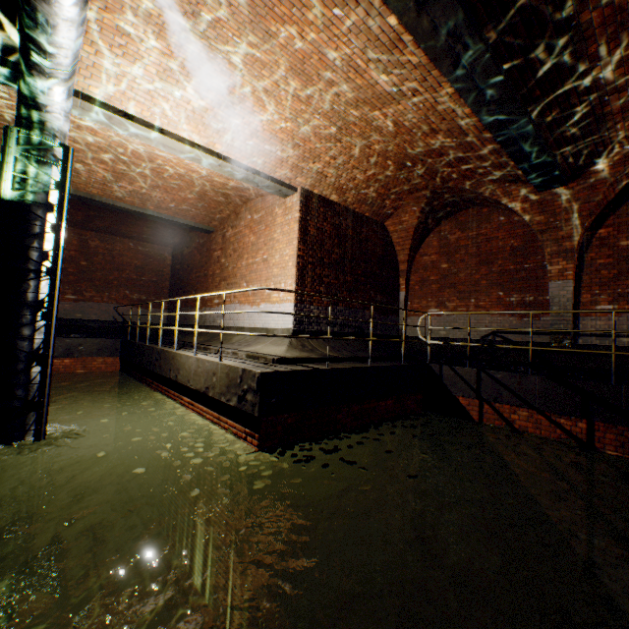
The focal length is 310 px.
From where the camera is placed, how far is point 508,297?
8898mm

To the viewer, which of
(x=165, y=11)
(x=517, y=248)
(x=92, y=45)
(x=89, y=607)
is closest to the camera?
(x=165, y=11)

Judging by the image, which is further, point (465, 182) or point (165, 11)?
point (465, 182)

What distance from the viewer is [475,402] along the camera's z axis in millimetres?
7234

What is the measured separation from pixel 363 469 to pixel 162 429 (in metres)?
5.95

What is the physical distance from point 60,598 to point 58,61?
9594 millimetres

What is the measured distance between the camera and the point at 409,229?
34.0 ft

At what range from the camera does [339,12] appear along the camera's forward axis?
3.87 metres

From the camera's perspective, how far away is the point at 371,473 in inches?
260

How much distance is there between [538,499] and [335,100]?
28.0 ft

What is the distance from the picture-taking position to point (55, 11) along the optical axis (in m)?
3.49

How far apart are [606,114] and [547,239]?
3.16 metres

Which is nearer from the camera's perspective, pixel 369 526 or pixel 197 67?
pixel 197 67

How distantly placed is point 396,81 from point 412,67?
15.2 inches

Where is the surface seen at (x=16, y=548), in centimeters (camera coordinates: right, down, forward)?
(-435, 342, 459)

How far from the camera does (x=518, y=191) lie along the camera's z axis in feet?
25.7

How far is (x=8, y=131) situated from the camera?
14.7 feet

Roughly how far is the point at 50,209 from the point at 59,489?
9791 mm

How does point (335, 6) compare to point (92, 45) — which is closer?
point (335, 6)

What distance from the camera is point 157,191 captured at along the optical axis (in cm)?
960

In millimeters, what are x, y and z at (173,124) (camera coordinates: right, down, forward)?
(-2712, -3656, 6047)

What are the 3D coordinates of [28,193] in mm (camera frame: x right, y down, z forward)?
(-4256, -1803, 4672)

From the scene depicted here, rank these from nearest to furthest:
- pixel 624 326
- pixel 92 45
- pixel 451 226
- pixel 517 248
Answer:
pixel 92 45 < pixel 624 326 < pixel 517 248 < pixel 451 226
